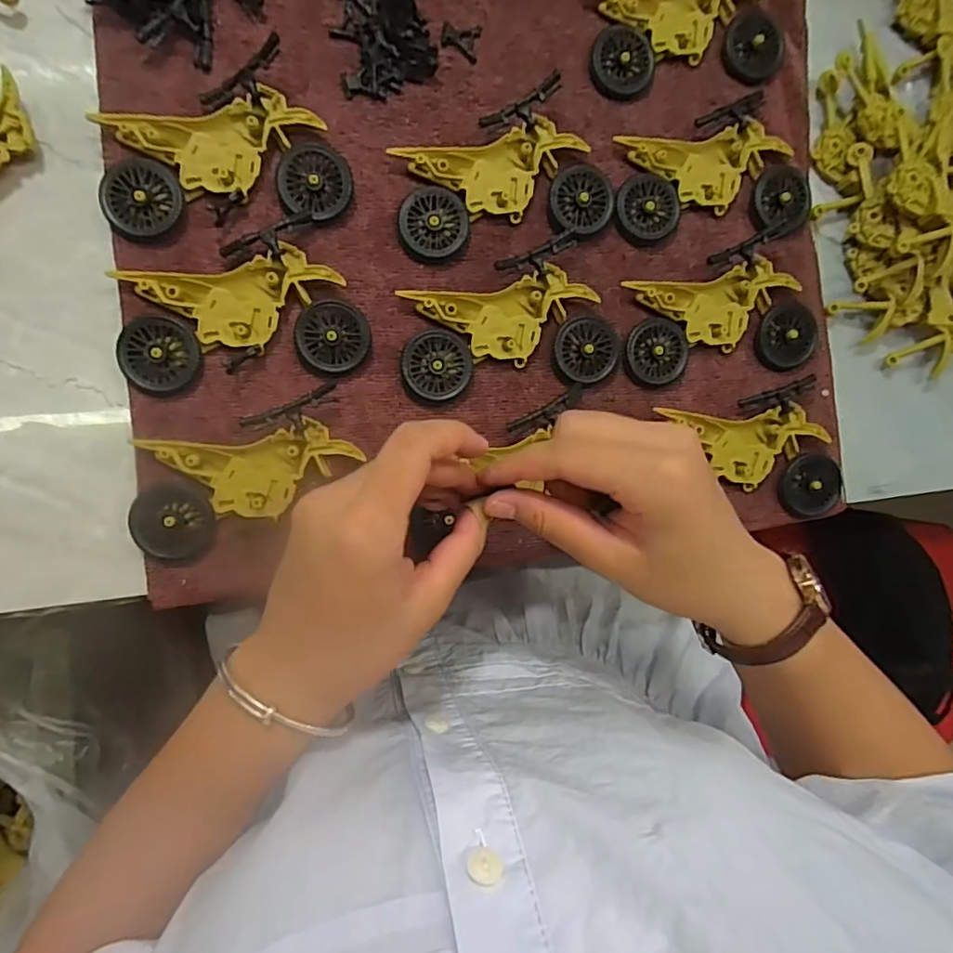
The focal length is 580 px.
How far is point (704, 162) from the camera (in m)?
0.327
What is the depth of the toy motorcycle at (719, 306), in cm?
33.1
